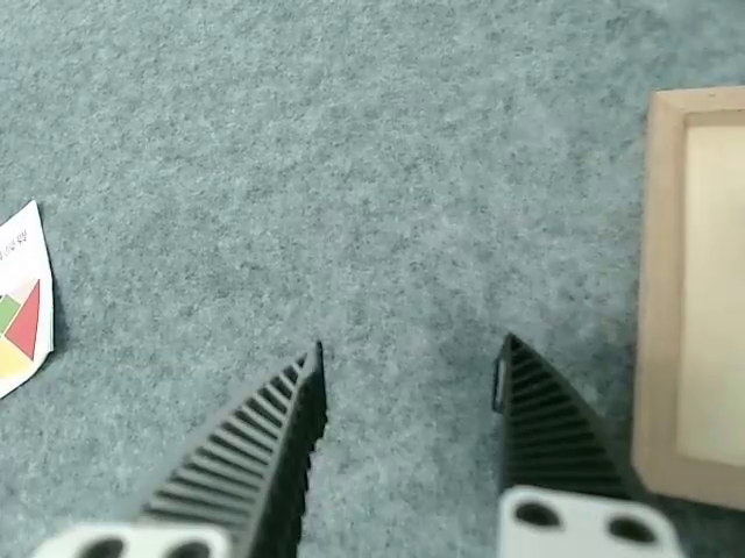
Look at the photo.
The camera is 0.166m above the tabletop.
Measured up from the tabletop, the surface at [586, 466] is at 0.069m.
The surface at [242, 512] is 0.090m above the tabletop.
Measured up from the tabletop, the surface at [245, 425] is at 0.079m.
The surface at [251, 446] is 0.081m above the tabletop.
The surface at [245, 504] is 0.089m above the tabletop.
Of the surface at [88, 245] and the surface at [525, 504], the surface at [88, 245] is lower.
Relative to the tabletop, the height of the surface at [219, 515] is 0.092m.
